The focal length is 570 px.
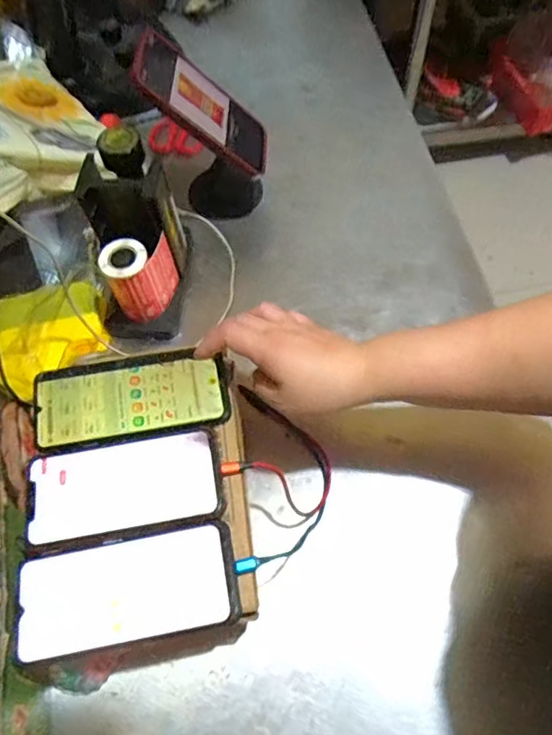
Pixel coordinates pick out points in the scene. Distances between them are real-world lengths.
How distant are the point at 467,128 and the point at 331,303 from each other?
131.8 centimetres

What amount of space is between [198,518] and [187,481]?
0.103ft

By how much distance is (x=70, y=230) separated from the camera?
26.78 inches

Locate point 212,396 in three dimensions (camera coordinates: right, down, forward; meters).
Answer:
(-0.056, 0.025, 0.496)

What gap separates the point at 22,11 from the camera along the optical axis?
74.4cm

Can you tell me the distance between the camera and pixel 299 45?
87.4cm

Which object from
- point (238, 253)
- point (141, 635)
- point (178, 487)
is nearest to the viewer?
point (141, 635)

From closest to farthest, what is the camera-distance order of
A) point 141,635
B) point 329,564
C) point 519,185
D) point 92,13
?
point 141,635 → point 329,564 → point 92,13 → point 519,185

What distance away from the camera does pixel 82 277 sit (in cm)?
63.6

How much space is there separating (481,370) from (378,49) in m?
0.625

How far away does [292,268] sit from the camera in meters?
0.665

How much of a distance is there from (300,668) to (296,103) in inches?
28.68

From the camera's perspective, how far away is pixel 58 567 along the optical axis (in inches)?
16.99

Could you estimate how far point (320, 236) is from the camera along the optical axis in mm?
686

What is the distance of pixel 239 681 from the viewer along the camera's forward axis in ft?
1.563

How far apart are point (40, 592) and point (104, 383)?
17.3 centimetres

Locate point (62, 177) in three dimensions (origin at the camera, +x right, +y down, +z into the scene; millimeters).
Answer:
(-226, -201, 603)

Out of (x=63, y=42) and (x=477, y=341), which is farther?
(x=63, y=42)

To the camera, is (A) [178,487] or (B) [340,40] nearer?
(A) [178,487]

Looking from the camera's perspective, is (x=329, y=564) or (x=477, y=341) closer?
(x=477, y=341)

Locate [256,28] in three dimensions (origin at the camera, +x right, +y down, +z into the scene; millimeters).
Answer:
(-31, -532, 893)

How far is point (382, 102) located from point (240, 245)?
30.9cm

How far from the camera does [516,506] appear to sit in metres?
0.537
